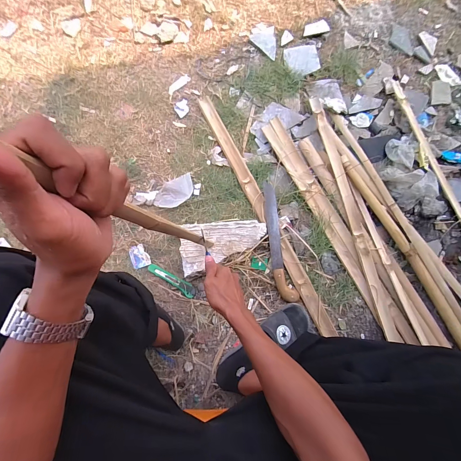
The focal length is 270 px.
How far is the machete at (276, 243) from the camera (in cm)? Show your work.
Endpoints: (264, 182), (292, 303)
Physical size ≈ 32.9 cm
Apparent size = sqrt((292 - 264)^2 + (303 - 182)^2) = 124 px
Depth = focal length * physical size / apparent size = 270 * 32.9 / 124 = 71.6 cm
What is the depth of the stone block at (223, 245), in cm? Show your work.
Endpoints: (179, 249), (266, 234)
Physical size ≈ 22.9 cm
Apparent size = sqrt((266 - 179)^2 + (249 - 234)^2) = 88 px
Depth = focal length * physical size / apparent size = 270 * 22.9 / 88 = 70.3 cm
